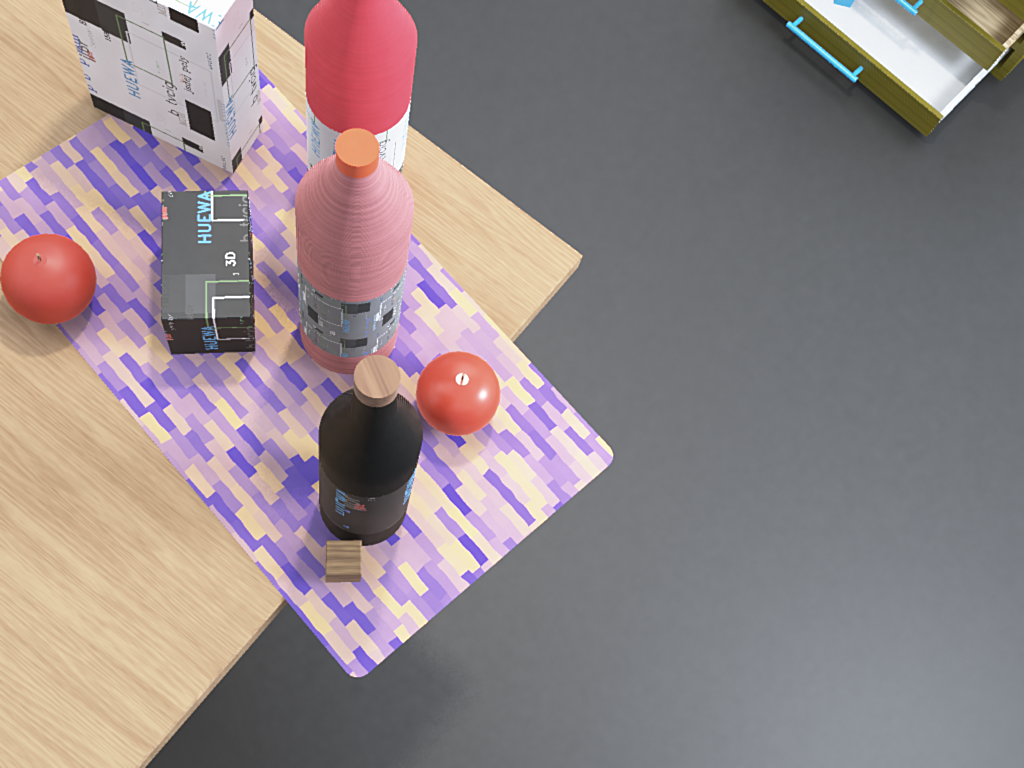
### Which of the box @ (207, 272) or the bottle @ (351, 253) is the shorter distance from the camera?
Checking the box @ (207, 272) against the bottle @ (351, 253), the one with less depth is the bottle.

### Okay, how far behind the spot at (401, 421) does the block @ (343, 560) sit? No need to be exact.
The distance from the camera to the block @ (343, 560) exceeds that to the spot at (401, 421) by 16 centimetres.

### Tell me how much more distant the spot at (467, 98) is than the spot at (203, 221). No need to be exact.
The additional distance from the camera to the spot at (467, 98), beyond the spot at (203, 221), is 116 centimetres.

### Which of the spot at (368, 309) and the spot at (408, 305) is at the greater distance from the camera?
Of the spot at (368, 309) and the spot at (408, 305), the more distant from the viewpoint is the spot at (408, 305).

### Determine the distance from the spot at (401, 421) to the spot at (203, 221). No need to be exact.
The distance from the spot at (401, 421) to the spot at (203, 221) is 32 centimetres.

